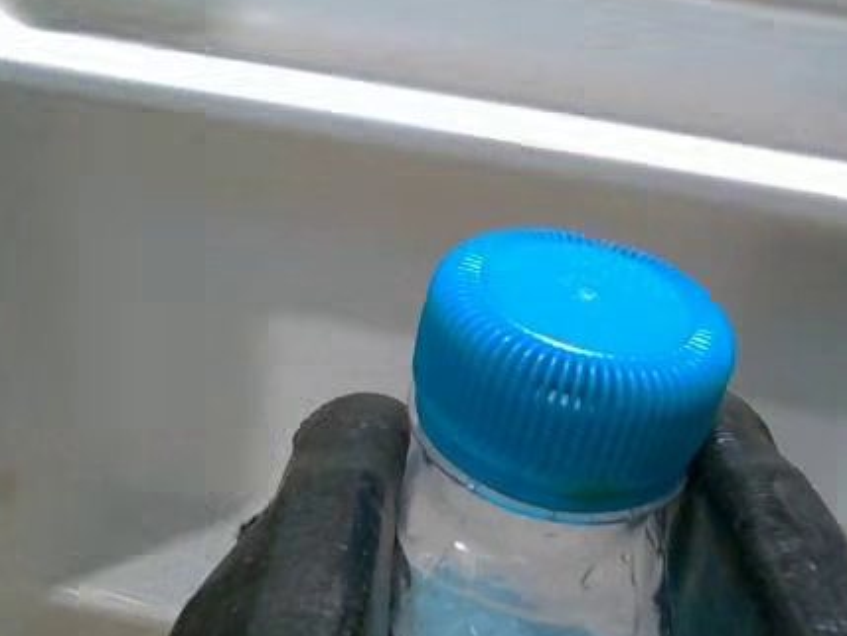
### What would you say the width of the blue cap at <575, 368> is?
approximately 3.0cm

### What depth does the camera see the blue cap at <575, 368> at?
approximately 6.9cm

